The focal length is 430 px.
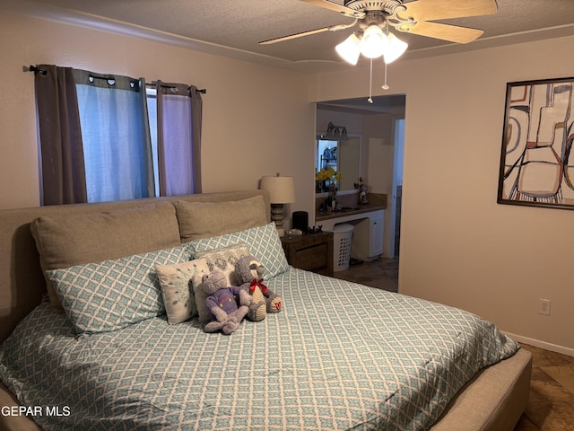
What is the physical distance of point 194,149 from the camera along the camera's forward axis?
3441mm

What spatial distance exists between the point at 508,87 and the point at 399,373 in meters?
2.58

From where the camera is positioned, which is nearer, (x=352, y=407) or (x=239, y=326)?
(x=352, y=407)

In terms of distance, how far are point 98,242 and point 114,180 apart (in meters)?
0.77

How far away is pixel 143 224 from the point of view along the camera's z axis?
8.52ft

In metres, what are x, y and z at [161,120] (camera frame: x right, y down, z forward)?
(-0.93, -0.70, 3.20)

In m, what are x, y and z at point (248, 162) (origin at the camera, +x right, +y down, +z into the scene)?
(-0.35, -0.49, 3.99)

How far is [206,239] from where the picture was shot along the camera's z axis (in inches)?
110

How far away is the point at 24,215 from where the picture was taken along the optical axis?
2.41 meters

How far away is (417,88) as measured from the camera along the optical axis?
3777 millimetres

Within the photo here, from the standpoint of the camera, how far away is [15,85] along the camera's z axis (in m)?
2.54

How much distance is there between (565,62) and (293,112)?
2347 millimetres

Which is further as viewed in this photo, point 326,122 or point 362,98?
point 326,122

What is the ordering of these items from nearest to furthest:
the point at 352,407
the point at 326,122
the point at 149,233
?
the point at 352,407 < the point at 149,233 < the point at 326,122

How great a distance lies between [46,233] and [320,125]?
393 cm

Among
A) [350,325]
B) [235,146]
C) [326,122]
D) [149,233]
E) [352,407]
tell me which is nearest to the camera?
[352,407]

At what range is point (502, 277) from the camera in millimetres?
3486

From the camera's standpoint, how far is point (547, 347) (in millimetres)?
3336

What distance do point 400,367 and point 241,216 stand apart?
172 cm

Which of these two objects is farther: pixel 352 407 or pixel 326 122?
pixel 326 122

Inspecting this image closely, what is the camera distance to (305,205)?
471cm

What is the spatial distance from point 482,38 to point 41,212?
10.3ft

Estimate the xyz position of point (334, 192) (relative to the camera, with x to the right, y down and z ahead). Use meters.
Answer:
(0.62, -0.30, 5.63)
